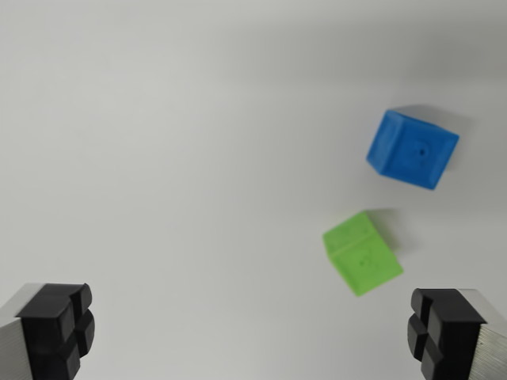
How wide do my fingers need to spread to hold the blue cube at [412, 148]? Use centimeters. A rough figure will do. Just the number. 7
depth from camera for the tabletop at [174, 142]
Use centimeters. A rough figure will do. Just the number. 42
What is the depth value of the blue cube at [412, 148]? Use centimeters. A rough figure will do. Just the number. 36
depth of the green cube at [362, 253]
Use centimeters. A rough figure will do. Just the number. 40
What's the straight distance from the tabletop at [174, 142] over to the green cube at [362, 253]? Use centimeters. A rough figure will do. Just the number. 22
